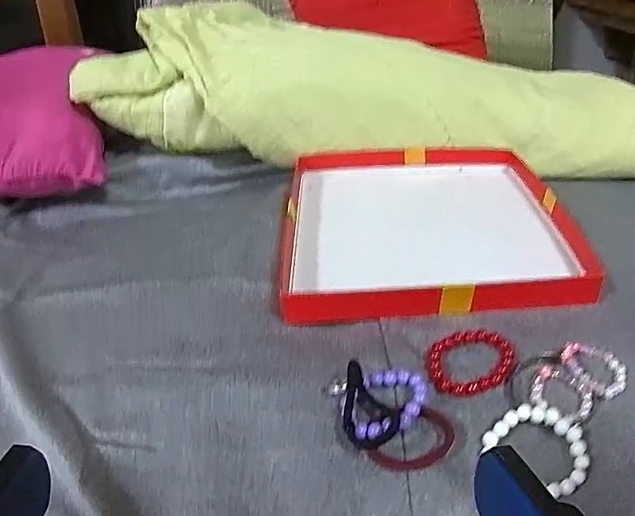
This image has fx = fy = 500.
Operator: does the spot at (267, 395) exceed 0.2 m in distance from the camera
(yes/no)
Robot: yes
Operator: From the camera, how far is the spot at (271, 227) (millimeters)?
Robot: ~522 mm
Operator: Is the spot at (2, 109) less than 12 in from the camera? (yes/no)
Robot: no
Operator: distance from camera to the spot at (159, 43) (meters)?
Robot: ~0.60 m
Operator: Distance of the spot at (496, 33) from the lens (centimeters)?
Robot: ~105 cm
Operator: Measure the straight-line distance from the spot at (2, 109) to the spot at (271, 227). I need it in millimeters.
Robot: ~413 mm
